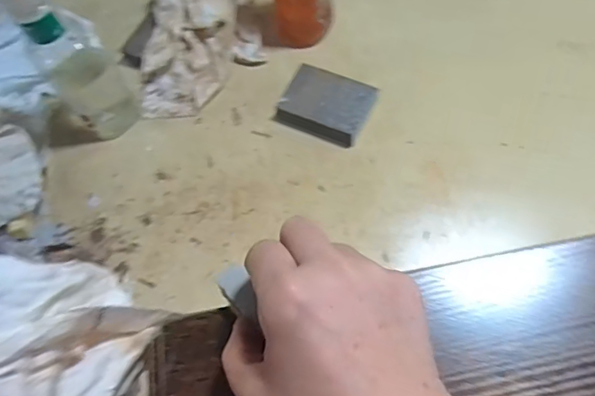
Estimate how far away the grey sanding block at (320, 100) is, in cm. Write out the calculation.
Endpoints: (285, 89), (366, 120)
Real size ≈ 9.8 cm
Apparent size = √((366 - 285)² + (120 - 89)²) = 87 px
Focal length ≈ 500 px
Depth = focal length · real size / apparent size = 500 · 9.8 / 87 = 56.3 cm
